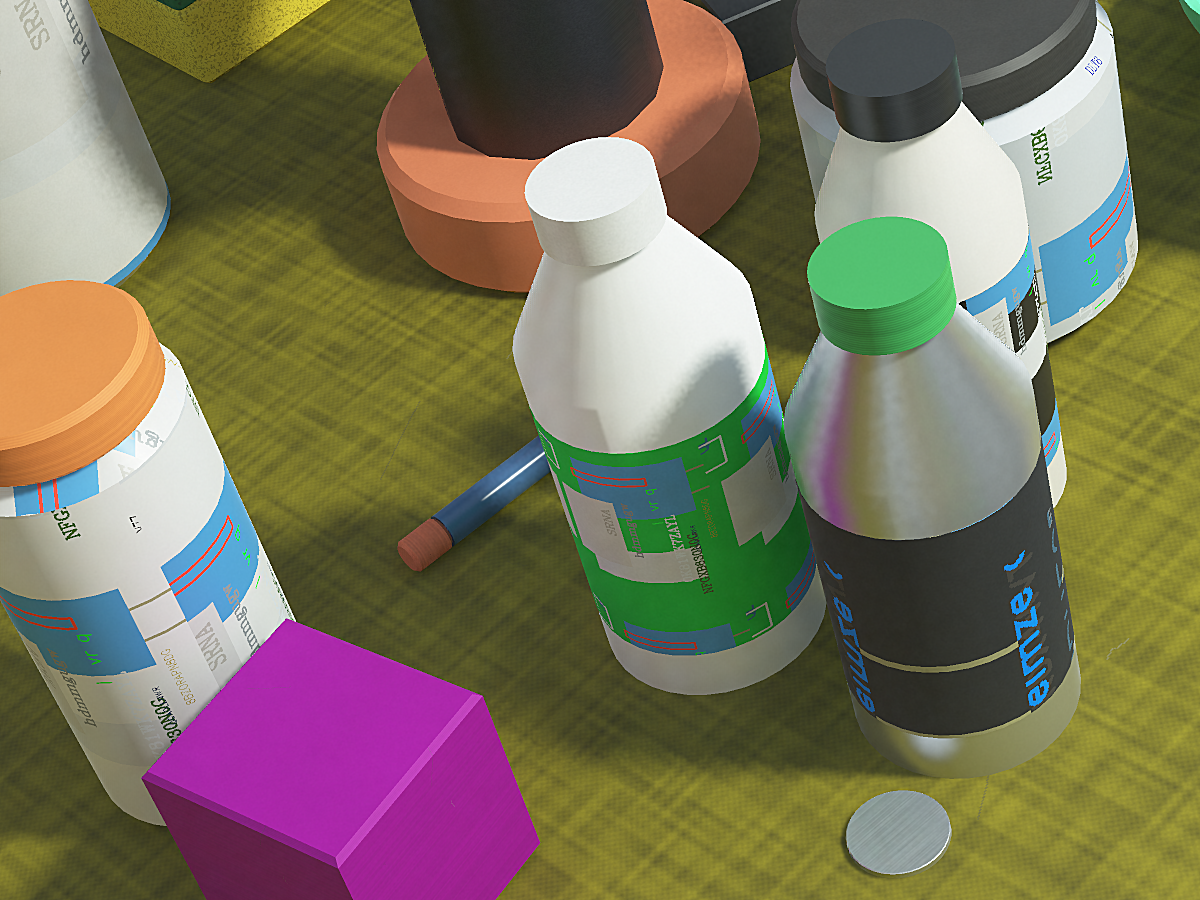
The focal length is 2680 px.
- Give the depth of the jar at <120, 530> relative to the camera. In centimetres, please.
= 60.9
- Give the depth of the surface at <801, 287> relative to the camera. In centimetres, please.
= 78.2
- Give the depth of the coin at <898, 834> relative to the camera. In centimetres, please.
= 62.6
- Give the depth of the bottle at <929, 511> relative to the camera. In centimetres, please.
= 57.6
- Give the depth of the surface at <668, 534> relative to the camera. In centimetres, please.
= 63.6
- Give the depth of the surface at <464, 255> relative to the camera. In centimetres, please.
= 80.3
